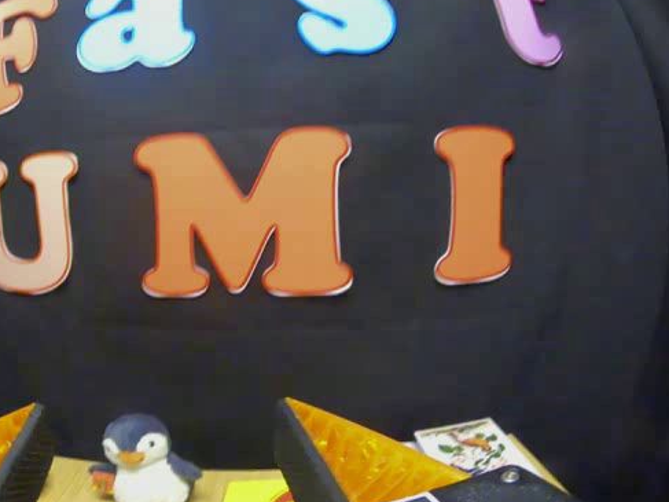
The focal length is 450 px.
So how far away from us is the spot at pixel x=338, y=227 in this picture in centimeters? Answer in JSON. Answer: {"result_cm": 74.6}
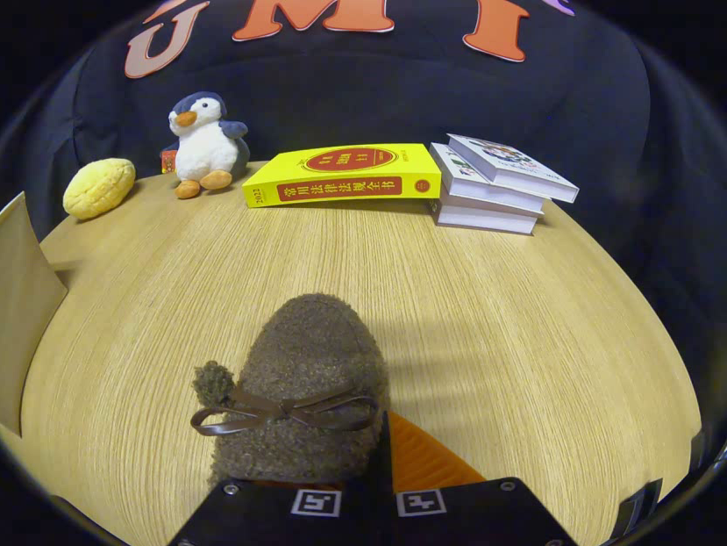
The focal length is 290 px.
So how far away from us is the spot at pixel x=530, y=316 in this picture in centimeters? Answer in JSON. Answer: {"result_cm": 23.9}
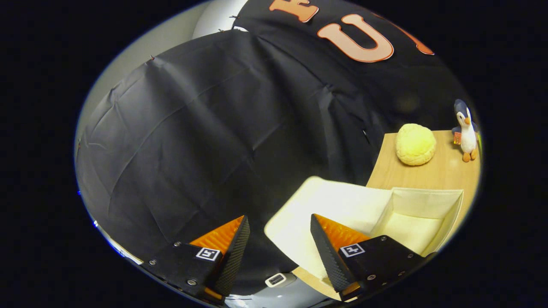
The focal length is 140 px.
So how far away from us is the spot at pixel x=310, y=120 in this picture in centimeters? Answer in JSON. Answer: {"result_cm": 75.3}
